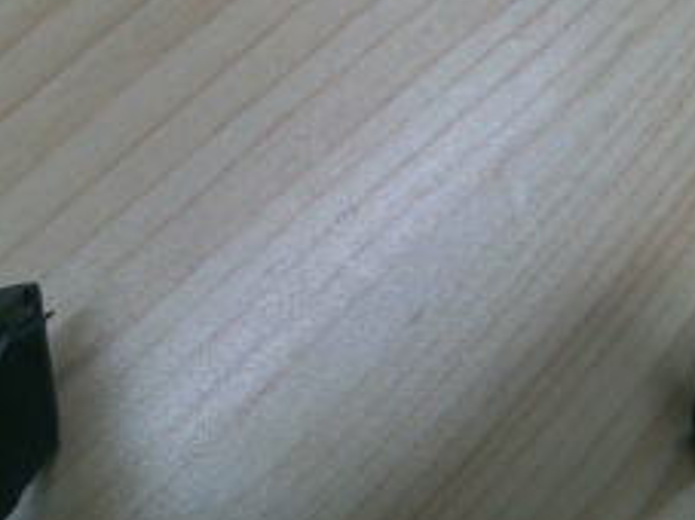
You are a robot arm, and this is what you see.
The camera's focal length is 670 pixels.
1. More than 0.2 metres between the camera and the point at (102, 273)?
no
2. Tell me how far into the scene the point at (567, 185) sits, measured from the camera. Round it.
around 0.11 metres
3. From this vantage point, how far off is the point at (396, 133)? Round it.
around 0.11 metres
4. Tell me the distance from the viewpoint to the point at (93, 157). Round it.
around 0.10 metres
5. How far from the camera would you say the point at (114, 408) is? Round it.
around 0.09 metres
